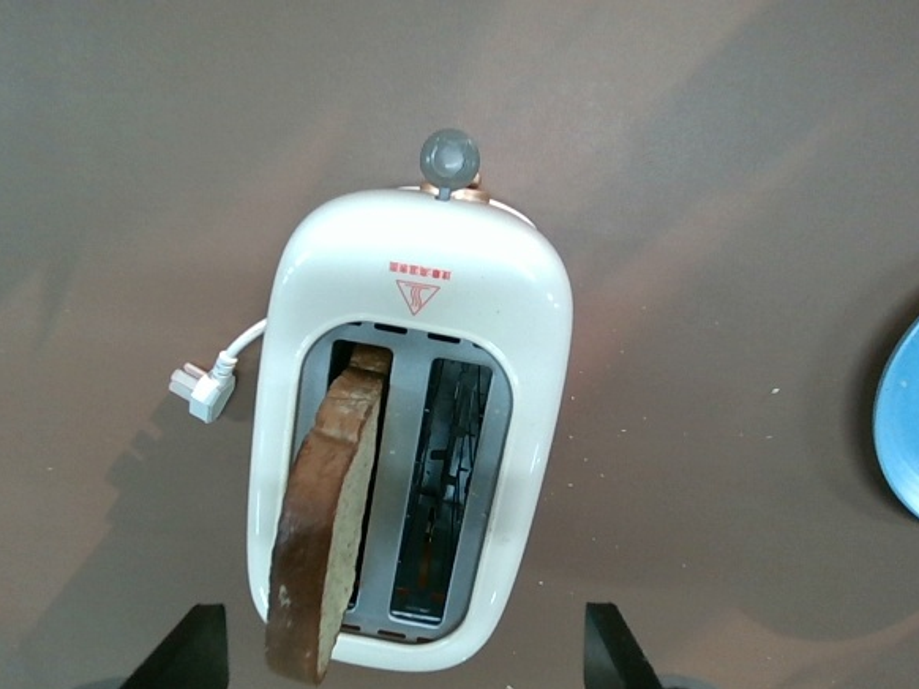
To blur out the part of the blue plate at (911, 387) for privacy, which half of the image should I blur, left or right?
right
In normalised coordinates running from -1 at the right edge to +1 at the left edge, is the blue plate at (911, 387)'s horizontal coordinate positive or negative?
negative
